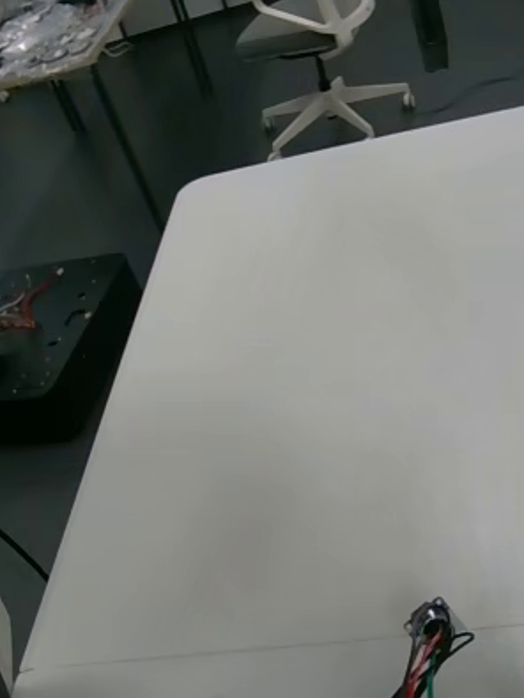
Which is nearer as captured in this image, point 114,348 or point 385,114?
point 114,348

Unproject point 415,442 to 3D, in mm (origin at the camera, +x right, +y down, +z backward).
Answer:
(145, 88, -646)

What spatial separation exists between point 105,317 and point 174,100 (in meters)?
2.065

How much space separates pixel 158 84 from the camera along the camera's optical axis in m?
4.109

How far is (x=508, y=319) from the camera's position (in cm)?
74.2

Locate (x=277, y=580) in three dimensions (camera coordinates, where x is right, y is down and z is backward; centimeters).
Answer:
(1.2, 19.5, -57.3)

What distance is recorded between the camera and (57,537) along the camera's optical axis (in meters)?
1.737

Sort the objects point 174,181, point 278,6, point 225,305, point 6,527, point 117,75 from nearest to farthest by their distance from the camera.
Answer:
1. point 225,305
2. point 6,527
3. point 278,6
4. point 174,181
5. point 117,75

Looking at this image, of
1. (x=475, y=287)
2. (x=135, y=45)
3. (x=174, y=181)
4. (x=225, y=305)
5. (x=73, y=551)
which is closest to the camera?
(x=73, y=551)

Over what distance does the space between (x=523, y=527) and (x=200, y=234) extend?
70.3 centimetres

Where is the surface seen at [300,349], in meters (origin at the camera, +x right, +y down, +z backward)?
(0.044, 0.002, -0.805)

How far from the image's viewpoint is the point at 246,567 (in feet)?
1.943

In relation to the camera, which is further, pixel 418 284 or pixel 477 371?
pixel 418 284

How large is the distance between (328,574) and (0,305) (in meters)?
1.985

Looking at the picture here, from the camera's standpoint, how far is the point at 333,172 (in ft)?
3.688

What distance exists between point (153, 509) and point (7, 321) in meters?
1.698

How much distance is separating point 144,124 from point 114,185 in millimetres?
626

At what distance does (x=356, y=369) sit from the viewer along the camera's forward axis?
2.460 feet

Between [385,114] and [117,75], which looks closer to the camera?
[385,114]

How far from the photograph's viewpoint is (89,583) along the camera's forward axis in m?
0.631

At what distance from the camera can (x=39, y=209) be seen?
323.2 cm

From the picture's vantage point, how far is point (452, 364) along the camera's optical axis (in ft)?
2.340

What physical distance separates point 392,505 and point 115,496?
0.284 m
